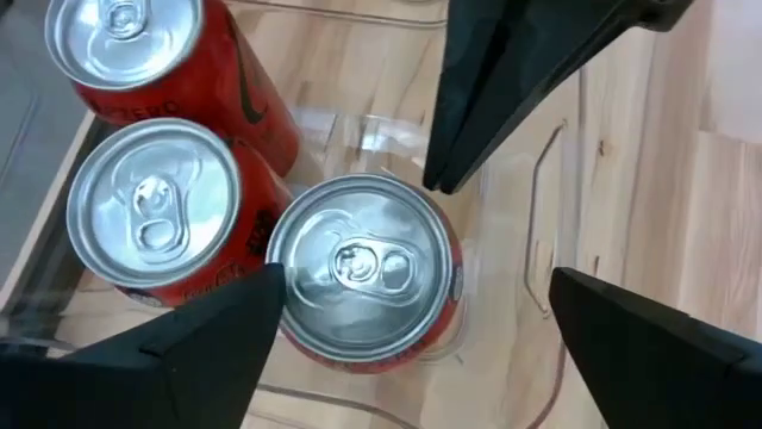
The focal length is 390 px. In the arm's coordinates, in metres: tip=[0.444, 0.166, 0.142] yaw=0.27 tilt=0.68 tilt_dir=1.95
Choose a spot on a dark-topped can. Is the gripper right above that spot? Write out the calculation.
Dark-topped can: at (363, 246)
Going straight down, the gripper lands at: (420, 285)
Offset right in the image ≈ -0.015 m
Offset up in the image ≈ 0.012 m
Image right, in the arm's axes = (cos(yaw), sin(yaw)) = (cos(0.27), sin(0.27)) = (0.964, 0.267)
Image up, in the arm's axes = (-sin(yaw), cos(yaw)) = (-0.267, 0.964)
Move = offset right × image right + offset up × image up = -0.015 × (0.964, 0.267) + 0.012 × (-0.267, 0.964) = (-0.018, 0.008) m
New position = tip + move = (0.444, 0.166) + (-0.018, 0.008) = (0.426, 0.174) m
Length of the move = √((-0.018)² + 0.008²) = 0.01970 m
Lined up (within 0.02 m)? 0.01970 < 0.02, so yes
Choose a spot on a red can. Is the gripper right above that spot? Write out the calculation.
Red can: at (157, 60)
Going straight down, the gripper lands at: (420, 285)
Offset right in the image ≈ -0.085 m
Offset up in the image ≈ 0.074 m
Image right, in the arm's axes = (cos(yaw), sin(yaw)) = (cos(0.27), sin(0.27)) = (0.964, 0.267)
Image up, in the arm's axes = (-sin(yaw), cos(yaw)) = (-0.267, 0.964)
Move = offset right × image right + offset up × image up = -0.085 × (0.964, 0.267) + 0.074 × (-0.267, 0.964) = (-0.102, 0.049) m
New position = tip + move = (0.444, 0.166) + (-0.102, 0.049) = (0.342, 0.215) m
Length of the move = √((-0.102)² + 0.049²) = 0.113 m
Lined up (within 0.02 m)? 0.113 ≥ 0.02, so no
